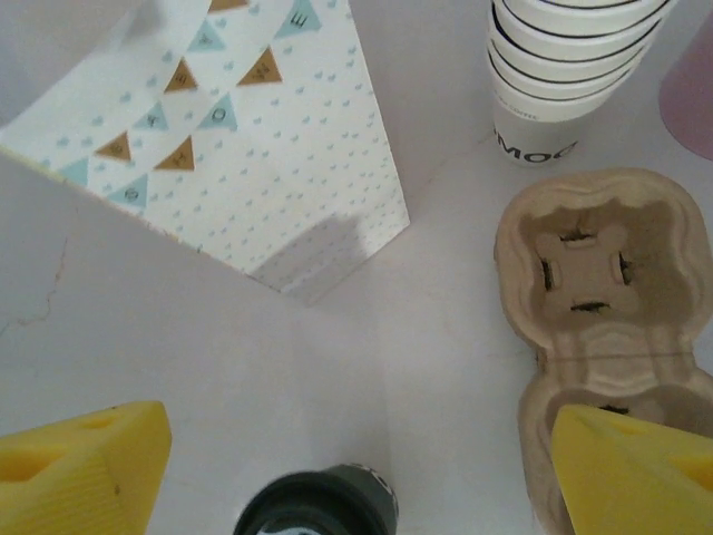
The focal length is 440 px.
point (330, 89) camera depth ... 0.18 metres
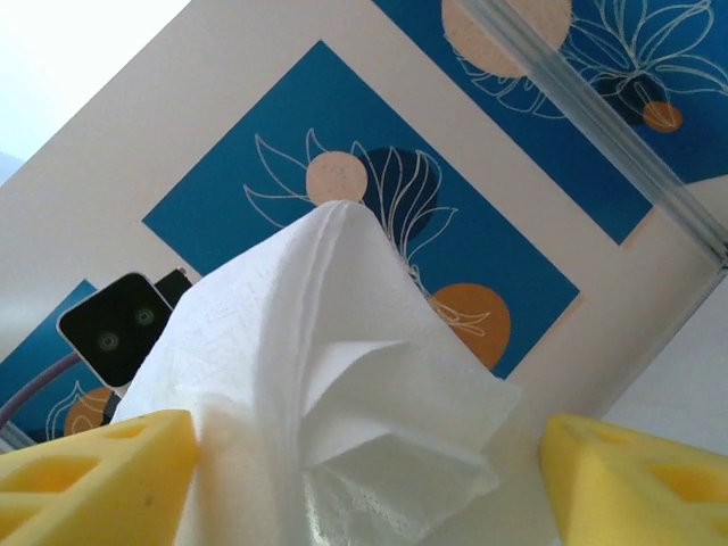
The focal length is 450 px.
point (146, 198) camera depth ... 0.69 metres
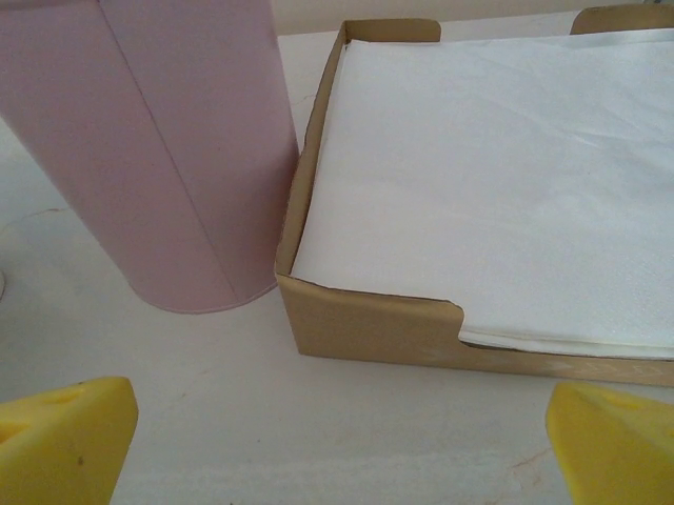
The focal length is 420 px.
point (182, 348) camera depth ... 0.18 metres
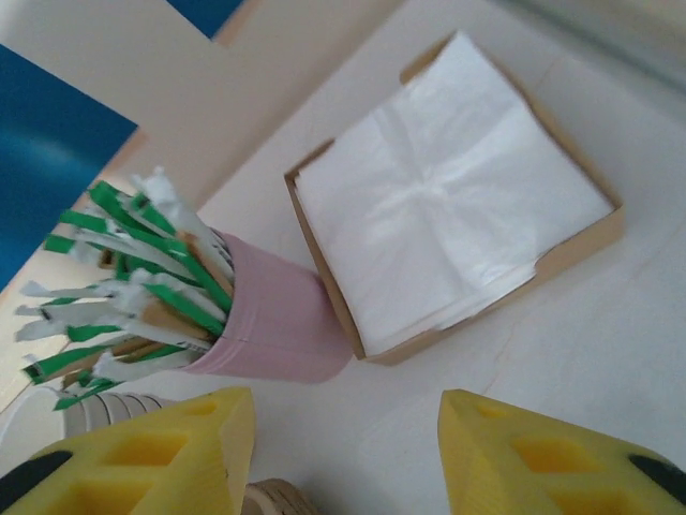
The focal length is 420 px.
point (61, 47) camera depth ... 0.38 metres
